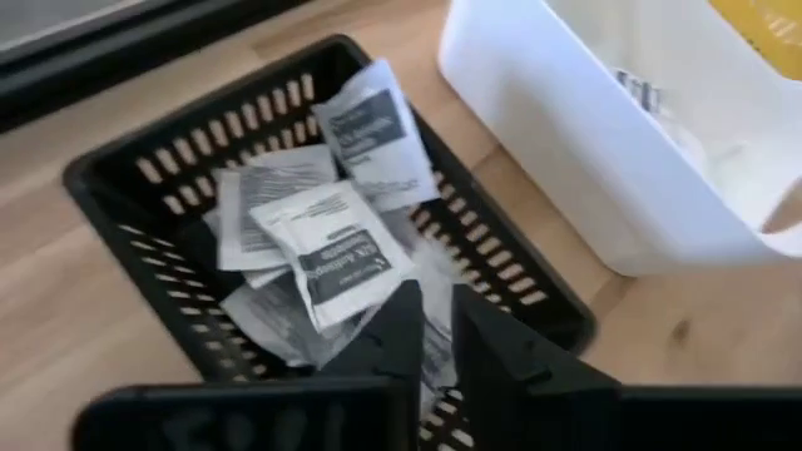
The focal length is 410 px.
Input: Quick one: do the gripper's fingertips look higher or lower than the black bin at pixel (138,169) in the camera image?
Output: lower
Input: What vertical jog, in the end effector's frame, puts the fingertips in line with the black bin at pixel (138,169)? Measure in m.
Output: up: 0.027 m
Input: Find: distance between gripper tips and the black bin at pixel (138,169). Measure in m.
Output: 0.113 m
